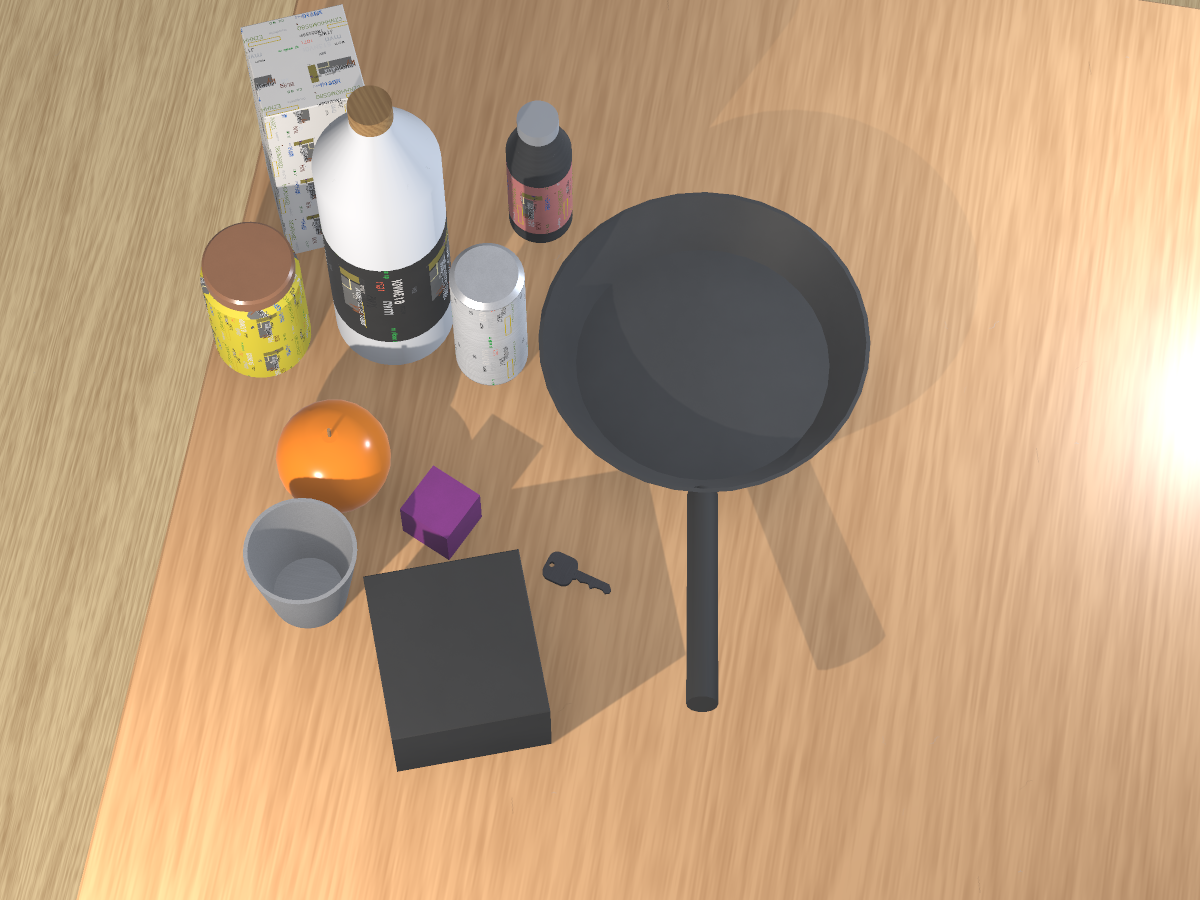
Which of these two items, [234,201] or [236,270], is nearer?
[236,270]

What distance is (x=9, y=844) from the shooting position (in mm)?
2971

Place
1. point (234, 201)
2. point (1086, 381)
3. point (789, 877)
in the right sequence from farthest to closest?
point (234, 201) → point (1086, 381) → point (789, 877)

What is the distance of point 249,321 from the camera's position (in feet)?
7.822

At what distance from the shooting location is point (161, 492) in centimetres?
310.4

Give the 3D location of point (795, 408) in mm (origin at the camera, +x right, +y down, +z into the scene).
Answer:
(143, -30, 2464)

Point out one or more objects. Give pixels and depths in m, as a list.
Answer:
- can (489, 313): 2.360 m
- pan (704, 363): 2.479 m

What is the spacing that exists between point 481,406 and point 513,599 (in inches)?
7.60

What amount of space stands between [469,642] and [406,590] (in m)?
0.058

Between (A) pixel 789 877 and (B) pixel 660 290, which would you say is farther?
(B) pixel 660 290

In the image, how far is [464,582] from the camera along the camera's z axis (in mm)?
2339

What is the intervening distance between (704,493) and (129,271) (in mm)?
974

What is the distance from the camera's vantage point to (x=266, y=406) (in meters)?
2.469

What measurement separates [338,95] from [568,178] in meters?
0.206

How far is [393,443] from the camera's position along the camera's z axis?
245.8cm

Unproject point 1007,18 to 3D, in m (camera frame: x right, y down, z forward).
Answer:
(0.314, -0.332, 2.599)

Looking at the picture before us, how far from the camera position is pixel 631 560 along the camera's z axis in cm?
242.2

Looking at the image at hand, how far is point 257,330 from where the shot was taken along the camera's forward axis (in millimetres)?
2399
